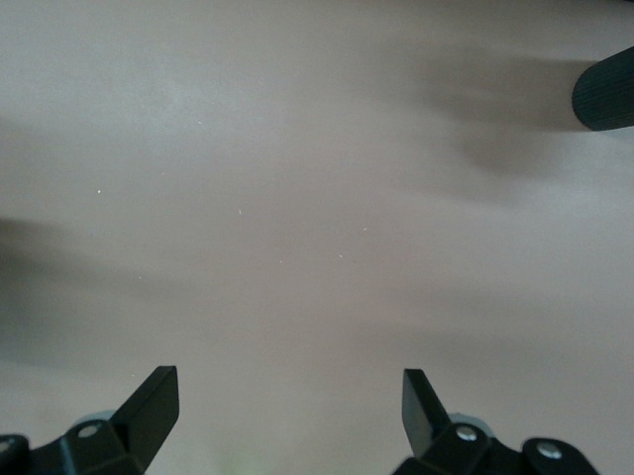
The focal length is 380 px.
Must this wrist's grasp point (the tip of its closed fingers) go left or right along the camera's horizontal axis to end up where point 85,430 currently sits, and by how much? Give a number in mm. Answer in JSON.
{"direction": "left", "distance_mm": 54}

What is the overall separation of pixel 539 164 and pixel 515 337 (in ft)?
0.886

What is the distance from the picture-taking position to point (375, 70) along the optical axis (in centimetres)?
54.5

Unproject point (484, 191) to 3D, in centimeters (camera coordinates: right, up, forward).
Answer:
(24.6, 7.1, 56.8)

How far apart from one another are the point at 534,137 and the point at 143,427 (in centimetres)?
60.4

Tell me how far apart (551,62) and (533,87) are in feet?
0.131

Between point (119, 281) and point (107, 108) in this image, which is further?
point (119, 281)

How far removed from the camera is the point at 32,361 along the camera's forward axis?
640 millimetres

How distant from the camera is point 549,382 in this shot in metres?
0.613

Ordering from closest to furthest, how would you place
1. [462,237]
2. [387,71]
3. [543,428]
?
1. [387,71]
2. [462,237]
3. [543,428]

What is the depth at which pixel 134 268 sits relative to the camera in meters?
0.607

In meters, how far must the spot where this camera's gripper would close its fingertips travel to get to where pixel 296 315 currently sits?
0.451

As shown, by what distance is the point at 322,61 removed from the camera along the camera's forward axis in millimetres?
546

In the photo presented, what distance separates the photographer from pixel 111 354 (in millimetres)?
633

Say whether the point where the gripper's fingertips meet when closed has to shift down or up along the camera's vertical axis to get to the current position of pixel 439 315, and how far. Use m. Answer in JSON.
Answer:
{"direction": "down", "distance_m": 0.060}

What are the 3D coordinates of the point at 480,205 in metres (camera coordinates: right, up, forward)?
(0.241, 0.050, 0.571)

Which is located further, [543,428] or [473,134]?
[543,428]

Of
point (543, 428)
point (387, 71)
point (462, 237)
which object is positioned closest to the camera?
point (387, 71)

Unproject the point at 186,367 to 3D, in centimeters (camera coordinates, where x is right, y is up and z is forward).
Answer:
(-22.0, -21.3, 63.2)

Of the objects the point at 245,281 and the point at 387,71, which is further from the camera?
the point at 245,281

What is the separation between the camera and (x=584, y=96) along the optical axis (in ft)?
1.667

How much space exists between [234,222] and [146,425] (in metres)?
0.481

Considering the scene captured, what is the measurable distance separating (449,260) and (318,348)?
9.79 inches

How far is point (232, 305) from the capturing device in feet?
2.005

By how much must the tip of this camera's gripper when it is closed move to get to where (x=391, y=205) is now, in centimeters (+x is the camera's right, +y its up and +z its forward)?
(11.9, 11.0, 41.2)

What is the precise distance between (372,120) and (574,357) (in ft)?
1.612

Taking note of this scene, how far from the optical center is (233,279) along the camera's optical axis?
604 mm
